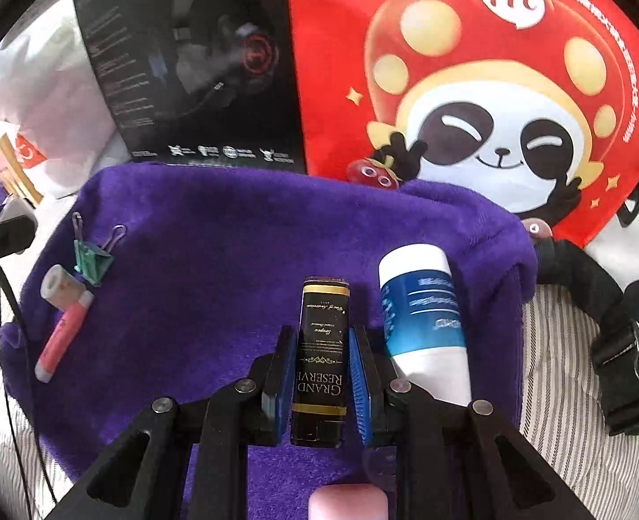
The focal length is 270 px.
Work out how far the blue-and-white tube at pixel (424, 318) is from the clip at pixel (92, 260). 213 millimetres
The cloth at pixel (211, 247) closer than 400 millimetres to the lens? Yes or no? yes
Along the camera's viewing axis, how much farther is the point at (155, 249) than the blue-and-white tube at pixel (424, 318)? 68 millimetres
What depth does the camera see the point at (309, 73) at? 119 millimetres
